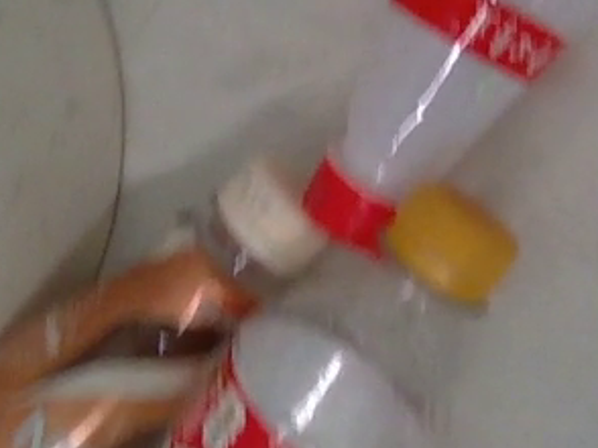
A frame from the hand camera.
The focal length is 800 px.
**Question:** Is the measured width of the yellow cap at pixel (446, 237) above 1.7cm? Answer yes or no.
**Answer:** Yes.

**Question:** Would the yellow cap at pixel (446, 237) need to be nudged right or left to be horizontally centred in the image?
**Answer:** left

